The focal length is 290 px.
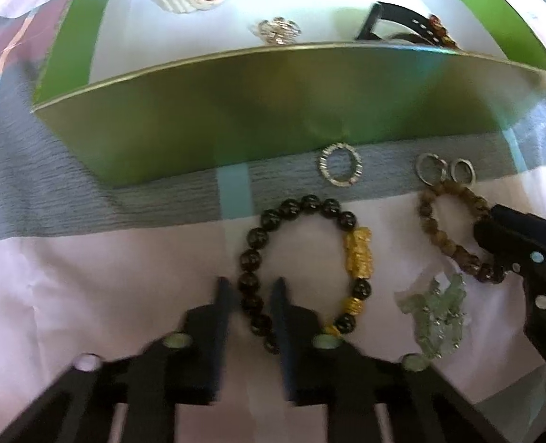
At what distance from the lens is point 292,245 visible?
0.134 meters

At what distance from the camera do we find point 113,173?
11.8 cm

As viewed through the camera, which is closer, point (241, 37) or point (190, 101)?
point (190, 101)

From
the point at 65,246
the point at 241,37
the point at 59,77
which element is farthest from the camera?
the point at 241,37

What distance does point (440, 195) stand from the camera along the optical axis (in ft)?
0.474

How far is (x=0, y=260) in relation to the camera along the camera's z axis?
11.7 cm

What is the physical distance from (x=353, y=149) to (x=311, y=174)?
0.026m

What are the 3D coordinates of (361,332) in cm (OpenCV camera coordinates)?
(4.2, 5.1, 12.5)

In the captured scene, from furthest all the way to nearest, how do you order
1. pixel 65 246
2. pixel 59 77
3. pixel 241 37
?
pixel 241 37 → pixel 65 246 → pixel 59 77

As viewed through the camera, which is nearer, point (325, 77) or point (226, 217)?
point (325, 77)

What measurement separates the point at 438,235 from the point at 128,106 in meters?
0.151

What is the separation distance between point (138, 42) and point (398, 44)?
0.563 ft

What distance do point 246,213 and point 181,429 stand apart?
10.9 centimetres

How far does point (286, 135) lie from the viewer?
124mm

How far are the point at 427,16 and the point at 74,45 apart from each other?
277mm

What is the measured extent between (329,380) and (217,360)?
3.1 centimetres

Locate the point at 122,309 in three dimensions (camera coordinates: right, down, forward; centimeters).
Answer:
(-6.9, 4.2, 11.9)

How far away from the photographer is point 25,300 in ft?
0.372

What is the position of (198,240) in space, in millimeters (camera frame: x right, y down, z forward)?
(-34, 9, 131)

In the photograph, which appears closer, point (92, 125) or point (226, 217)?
point (92, 125)

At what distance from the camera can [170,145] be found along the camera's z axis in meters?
0.109

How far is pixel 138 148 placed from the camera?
0.105m

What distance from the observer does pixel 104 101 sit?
2.90 inches
